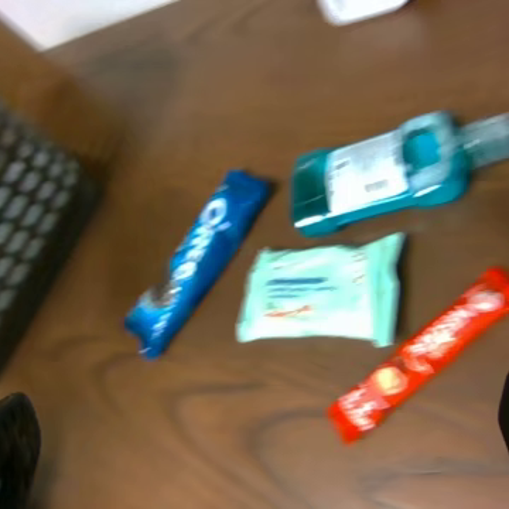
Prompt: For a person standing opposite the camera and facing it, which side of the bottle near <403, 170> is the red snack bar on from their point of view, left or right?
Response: left

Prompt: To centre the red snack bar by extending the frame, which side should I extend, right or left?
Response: right

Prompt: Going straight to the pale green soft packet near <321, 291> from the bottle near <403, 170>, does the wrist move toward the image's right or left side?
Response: left

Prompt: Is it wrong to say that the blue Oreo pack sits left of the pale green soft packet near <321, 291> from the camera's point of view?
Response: no

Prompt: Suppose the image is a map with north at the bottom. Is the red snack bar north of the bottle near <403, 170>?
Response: yes

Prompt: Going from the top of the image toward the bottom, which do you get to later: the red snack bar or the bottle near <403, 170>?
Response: the red snack bar

